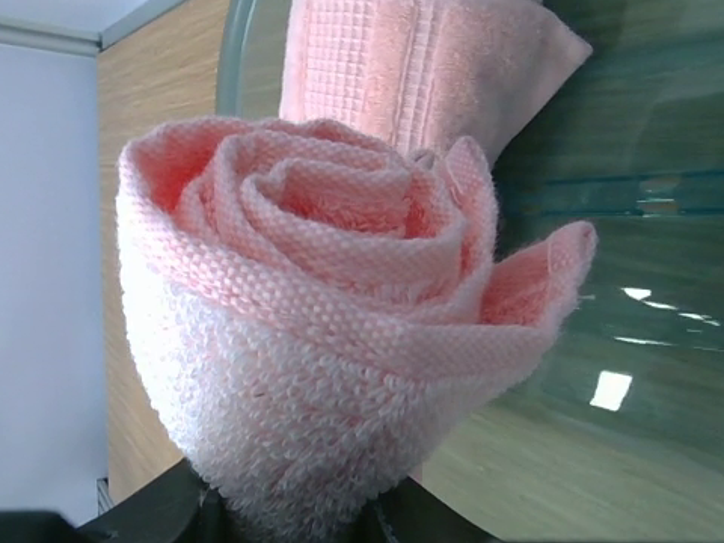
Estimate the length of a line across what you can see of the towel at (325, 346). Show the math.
True size ≈ 6.2 cm
Edges: (119, 177), (439, 440)
Size in pixels = √((439 − 119)² + (440 − 177)²) = 414 px
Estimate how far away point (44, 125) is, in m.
0.870
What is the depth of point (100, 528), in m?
0.074
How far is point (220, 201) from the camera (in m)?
0.085
